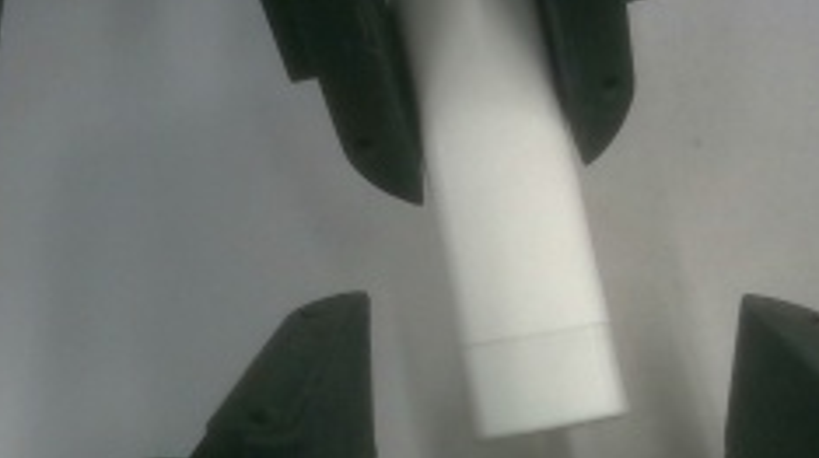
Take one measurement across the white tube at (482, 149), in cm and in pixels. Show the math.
Real span ≈ 1.8 cm
Edges: (430, 160), (567, 132)
Apparent span = √((567 − 430)² + (160 − 132)²) = 140 px
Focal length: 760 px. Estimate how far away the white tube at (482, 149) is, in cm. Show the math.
Depth = focal length × real span ÷ apparent span = 760 × 1.8 ÷ 140 = 9.8 cm
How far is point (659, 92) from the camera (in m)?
0.152
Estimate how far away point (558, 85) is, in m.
0.102
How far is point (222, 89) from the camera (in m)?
0.161
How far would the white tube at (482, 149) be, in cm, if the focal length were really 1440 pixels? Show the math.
Depth = focal length × real span ÷ apparent span = 1440 × 1.8 ÷ 140 = 18.5 cm
